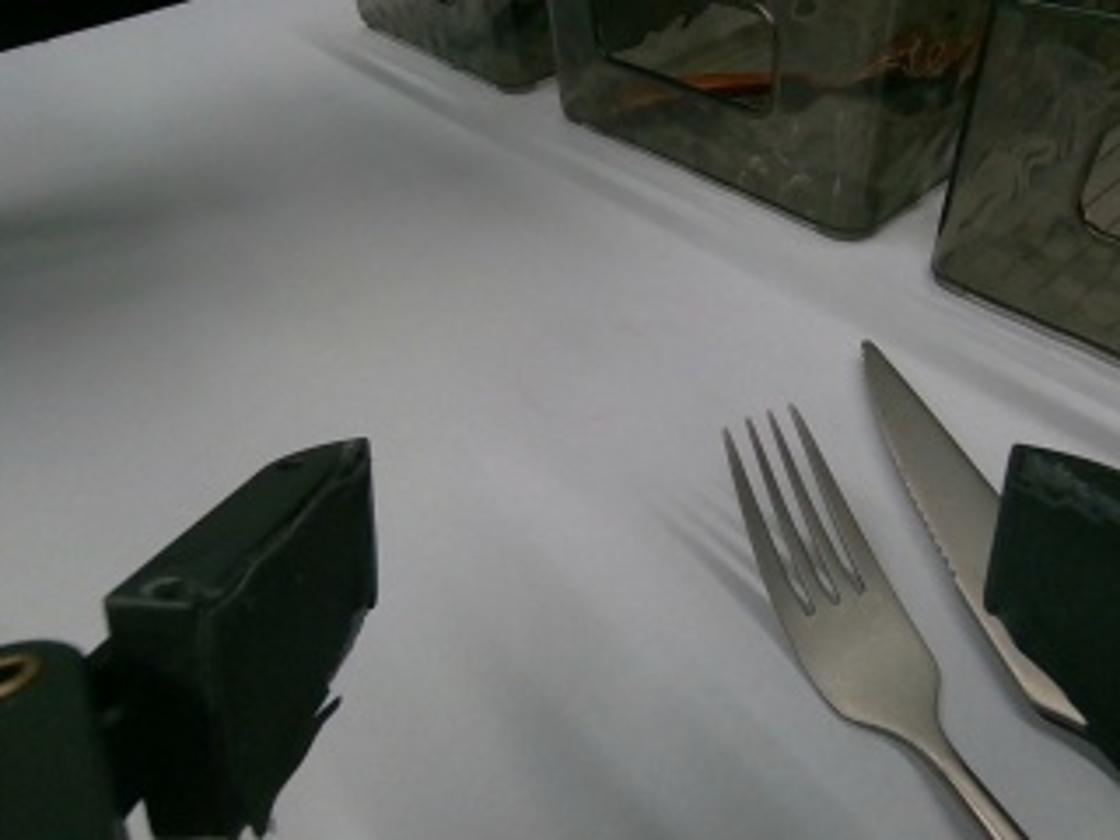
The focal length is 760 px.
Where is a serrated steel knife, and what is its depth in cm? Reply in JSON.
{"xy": [957, 502], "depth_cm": 16.0}
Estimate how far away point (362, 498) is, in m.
0.084
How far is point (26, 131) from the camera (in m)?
0.367
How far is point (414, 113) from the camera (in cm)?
33.6
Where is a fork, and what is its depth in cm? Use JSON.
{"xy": [866, 656], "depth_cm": 13.9}
